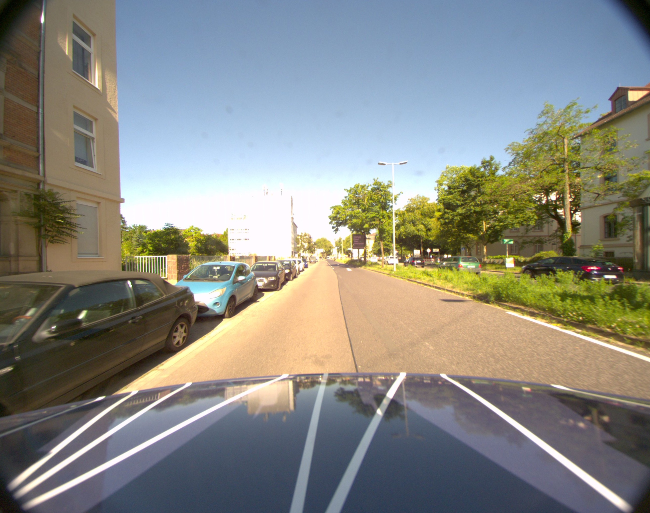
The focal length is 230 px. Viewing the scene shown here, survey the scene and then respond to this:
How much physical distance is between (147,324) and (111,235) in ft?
35.0

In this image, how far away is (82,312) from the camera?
8.44ft

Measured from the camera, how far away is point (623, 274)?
10.1 metres

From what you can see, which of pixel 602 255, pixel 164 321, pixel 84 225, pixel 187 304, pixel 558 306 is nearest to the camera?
pixel 164 321

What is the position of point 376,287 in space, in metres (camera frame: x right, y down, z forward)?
(2.59, 1.49, 11.75)

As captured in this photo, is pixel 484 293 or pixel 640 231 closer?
pixel 484 293

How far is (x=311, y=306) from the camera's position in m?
7.93

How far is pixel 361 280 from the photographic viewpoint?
15231 mm

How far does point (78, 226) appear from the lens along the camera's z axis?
30.8 ft

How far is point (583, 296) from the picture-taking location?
6.50m

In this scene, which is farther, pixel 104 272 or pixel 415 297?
pixel 104 272

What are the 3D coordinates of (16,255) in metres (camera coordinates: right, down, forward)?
(-10.14, -0.10, 7.47)

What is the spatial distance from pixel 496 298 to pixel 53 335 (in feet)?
28.2

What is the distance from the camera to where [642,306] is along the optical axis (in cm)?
473

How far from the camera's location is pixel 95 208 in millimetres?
10067

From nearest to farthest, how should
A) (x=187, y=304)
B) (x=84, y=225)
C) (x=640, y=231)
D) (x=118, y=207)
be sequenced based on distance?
(x=187, y=304), (x=84, y=225), (x=118, y=207), (x=640, y=231)

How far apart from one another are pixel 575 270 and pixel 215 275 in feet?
54.8

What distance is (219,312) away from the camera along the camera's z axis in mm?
5706

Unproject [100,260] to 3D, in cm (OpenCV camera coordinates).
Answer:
(-997, 6, 1009)

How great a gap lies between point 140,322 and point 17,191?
30.0 ft

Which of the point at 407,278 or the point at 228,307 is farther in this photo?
the point at 407,278

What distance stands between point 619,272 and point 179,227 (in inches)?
1613

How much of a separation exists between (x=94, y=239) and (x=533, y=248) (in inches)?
2052
